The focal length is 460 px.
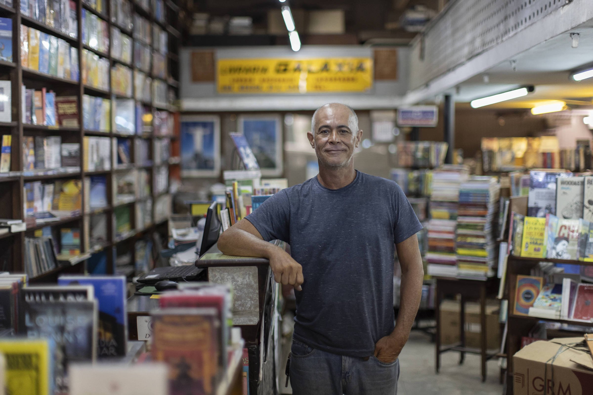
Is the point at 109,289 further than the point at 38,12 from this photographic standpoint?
No

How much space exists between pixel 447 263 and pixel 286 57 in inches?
194

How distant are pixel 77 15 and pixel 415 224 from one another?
3.74m

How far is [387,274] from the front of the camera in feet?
6.03

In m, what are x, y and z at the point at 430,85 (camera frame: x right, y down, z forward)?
(1.85, -1.54, 6.38)

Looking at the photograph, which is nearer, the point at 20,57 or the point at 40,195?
the point at 20,57

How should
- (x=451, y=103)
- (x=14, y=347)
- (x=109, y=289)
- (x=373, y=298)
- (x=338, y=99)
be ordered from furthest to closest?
(x=338, y=99) > (x=451, y=103) > (x=373, y=298) > (x=109, y=289) > (x=14, y=347)

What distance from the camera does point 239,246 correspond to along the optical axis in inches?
73.1

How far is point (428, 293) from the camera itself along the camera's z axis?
512 centimetres

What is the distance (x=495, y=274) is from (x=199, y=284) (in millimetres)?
3295

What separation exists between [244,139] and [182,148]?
4.43 m

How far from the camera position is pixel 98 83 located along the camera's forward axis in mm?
4562

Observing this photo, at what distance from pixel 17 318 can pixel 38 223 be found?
251 centimetres

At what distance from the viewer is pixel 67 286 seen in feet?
3.88

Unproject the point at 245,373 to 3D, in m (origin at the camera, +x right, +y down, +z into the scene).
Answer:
(-0.21, 0.73, 1.92)

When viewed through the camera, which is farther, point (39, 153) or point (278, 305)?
point (39, 153)

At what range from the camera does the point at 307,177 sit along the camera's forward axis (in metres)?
7.81

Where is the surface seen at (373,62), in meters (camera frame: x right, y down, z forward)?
(1.28, -2.26, 7.71)

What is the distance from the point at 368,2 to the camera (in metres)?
9.73

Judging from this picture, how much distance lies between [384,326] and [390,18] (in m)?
8.88

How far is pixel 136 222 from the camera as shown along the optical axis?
570 centimetres

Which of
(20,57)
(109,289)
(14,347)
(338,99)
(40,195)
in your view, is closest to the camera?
(14,347)

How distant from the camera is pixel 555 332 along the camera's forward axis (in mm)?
3020
